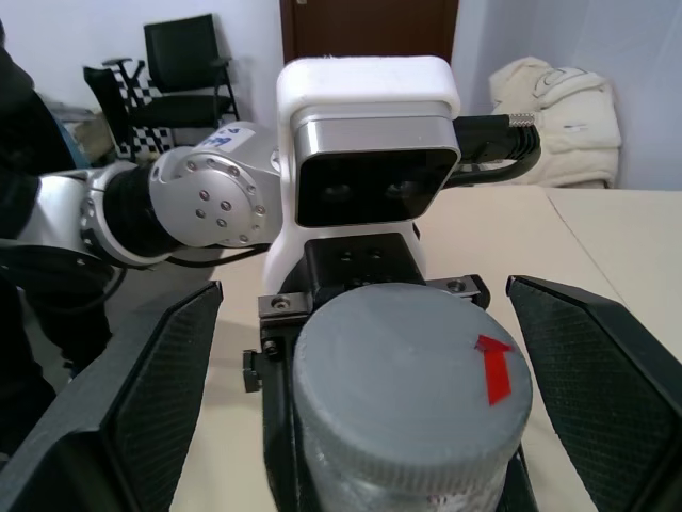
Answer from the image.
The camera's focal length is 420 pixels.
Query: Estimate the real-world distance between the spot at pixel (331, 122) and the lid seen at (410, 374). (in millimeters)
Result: 60
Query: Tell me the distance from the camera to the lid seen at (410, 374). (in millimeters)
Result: 76
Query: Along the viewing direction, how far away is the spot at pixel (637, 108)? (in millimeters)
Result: 868
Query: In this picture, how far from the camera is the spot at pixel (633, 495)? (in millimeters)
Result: 63
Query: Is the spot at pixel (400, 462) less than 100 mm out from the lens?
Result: yes
